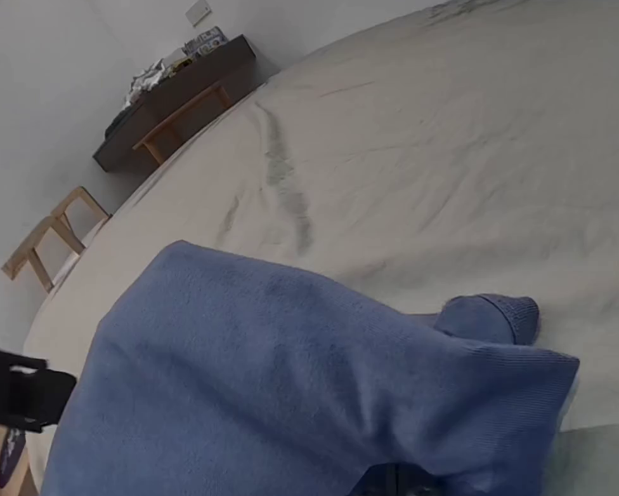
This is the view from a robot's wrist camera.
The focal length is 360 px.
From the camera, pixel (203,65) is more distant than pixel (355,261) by 129 centimeters.
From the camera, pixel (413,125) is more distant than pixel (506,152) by 10 centimeters.
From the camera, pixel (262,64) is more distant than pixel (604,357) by 159 centimeters.
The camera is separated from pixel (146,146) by 132 centimeters.
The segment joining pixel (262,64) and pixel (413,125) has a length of 163 centimeters.
